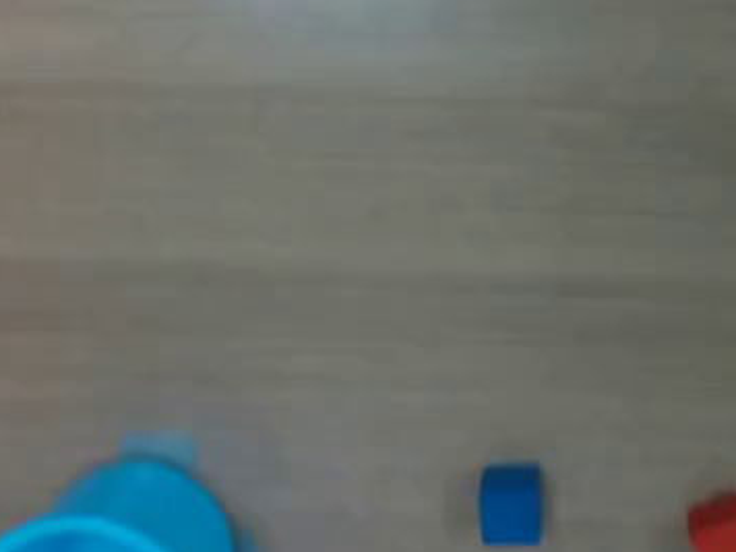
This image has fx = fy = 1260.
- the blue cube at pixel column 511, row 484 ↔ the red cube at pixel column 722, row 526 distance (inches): 3.6
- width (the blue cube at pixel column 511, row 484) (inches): 1.0
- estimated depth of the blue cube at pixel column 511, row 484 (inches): 21.4
